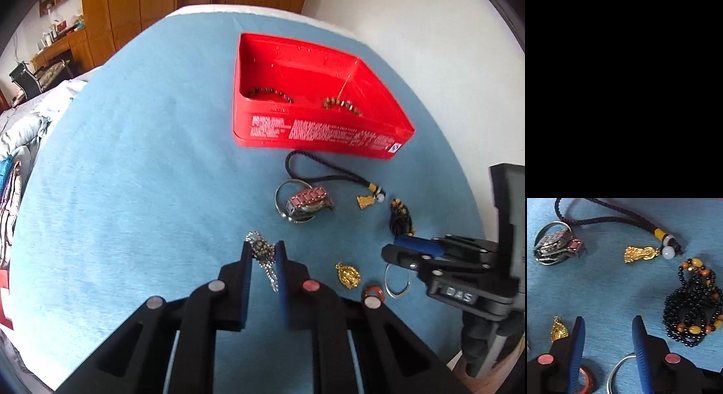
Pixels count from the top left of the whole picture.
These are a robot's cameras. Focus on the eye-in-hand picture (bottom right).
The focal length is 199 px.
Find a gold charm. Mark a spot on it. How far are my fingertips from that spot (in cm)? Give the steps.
Where the fingertips would meet: at (609, 326), depth ≈ 12.9 cm
Gold charm: at (639, 253), depth ≈ 15.9 cm
Forward = object depth − fingertip depth = 15.9 − 12.9 = 3.0 cm
Right of the fingertips ≈ 2.4 cm
Down from the fingertips ≈ -5.1 cm
Distance = √(forward² + right² + down²) = √(3.0² + 2.4² + (-5.1)²) = 6.4 cm
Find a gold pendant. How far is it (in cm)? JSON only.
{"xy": [559, 330], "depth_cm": 15.8}
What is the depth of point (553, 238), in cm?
17.5
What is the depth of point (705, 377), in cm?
6.5
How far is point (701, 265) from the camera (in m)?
0.13
